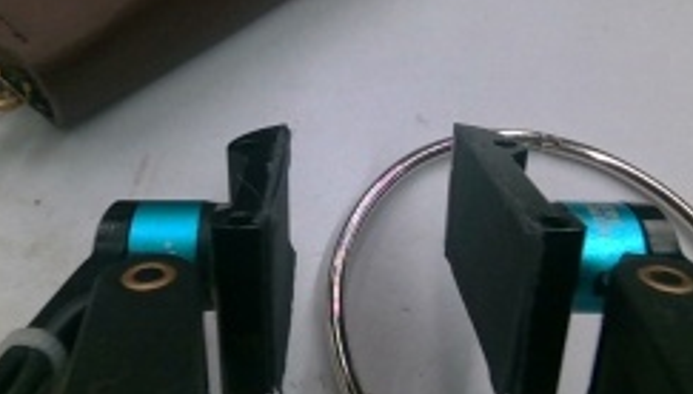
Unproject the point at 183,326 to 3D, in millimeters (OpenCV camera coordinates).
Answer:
(-16, 13, 61)

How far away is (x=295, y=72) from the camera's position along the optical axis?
140mm

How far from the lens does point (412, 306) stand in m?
0.122

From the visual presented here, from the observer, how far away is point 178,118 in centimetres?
13.0

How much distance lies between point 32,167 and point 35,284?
0.96 inches

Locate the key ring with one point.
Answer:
[551, 184]

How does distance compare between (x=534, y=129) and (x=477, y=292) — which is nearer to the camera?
(x=477, y=292)

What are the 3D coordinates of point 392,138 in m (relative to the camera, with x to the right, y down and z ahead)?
(0.010, -0.013, 0.138)

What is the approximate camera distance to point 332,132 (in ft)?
0.444

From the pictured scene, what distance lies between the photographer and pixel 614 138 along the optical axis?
148 mm

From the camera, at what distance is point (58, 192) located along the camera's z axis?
11.9cm

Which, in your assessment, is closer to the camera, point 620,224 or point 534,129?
point 620,224

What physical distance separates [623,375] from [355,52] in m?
0.097

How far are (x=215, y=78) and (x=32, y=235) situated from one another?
0.164 ft

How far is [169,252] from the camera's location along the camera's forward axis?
0.077 m

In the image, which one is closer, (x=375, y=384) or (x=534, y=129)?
(x=375, y=384)

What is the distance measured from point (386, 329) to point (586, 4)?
106 millimetres

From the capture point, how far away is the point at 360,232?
127mm
